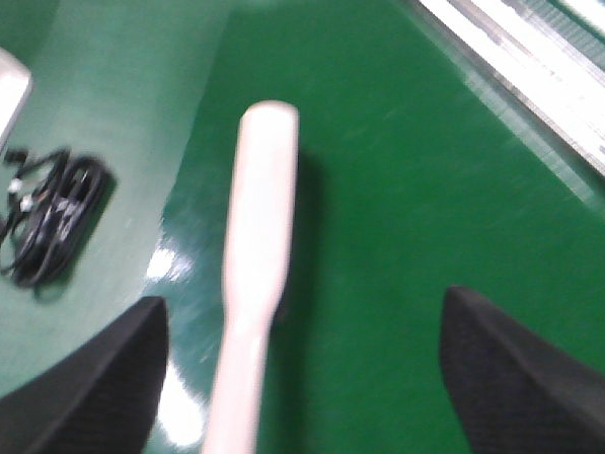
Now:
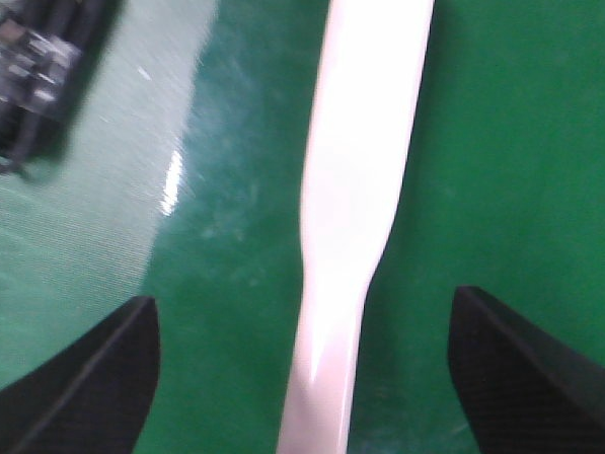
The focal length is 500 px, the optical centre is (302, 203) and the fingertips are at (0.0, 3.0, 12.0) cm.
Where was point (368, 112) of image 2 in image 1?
[262, 211]
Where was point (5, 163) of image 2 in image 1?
[32, 280]
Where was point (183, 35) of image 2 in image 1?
[154, 198]
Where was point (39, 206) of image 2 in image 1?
[47, 317]
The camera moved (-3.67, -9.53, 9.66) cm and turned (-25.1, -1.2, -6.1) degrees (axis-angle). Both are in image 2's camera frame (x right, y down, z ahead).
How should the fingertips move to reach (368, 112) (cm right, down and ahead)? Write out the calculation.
In image 1: (262, 211)
Lens distortion: small
With the camera's turn undone = (262, 211) rotated by (25.1, 1.2, 6.1) degrees = (281, -25)
Shift in y = -25 - 112 = -137 px
Pixels from centre = -25 - 203 = -228 px
Depth = (focal length · move down - pixels from centre · move ahead) / shift = (500 · (-9.53) - (-228) · 9.66) / (-137) = (-4765 - (-2202.48)) / (-137) = -2562.52 / (-137) = 18.7 cm
Right of the camera = (x - centre x) · depth / focal length = (368 - 302) · 18.7 / 500 = 2.5 cm
Down from the camera = (y - centre y) · depth / focal length = (112 - 203) · 18.7 / 500 = -3.4 cm
Offset = (right, down, depth) - fingertips = (2.5, -3.4, 18.7) - (0.0, 3.0, 12.0) = (2.5, -6.4, 6.7) cm
If I closed now, would that point be between the fingertips? no
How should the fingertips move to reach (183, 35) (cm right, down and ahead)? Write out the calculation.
In image 1: (154, 198)
Lens distortion: small
With the camera's turn undone = (154, 198) rotated by (25.1, 1.2, 6.1) degrees = (163, -54)
Shift in y = -54 - 35 = -89 px
Pixels from centre = -54 - 203 = -257 px
Depth = (focal length · move down - pixels from centre · move ahead) / shift = (500 · (-9.53) - (-257) · 9.66) / (-89) = (-4765 - (-2482.62)) / (-89) = -2282.38 / (-89) = 25.6 cm
Right of the camera = (x - centre x) · depth / focal length = (183 - 302) · 25.6 / 500 = -6.1 cm
Down from the camera = (y - centre y) · depth / focal length = (35 - 203) · 25.6 / 500 = -8.6 cm
Offset = (right, down, depth) - fingertips = (-6.1, -8.6, 25.6) - (0.0, 3.0, 12.0) = (-6.1, -11.6, 13.6) cm
If I closed now, would that point be between the fingertips? no
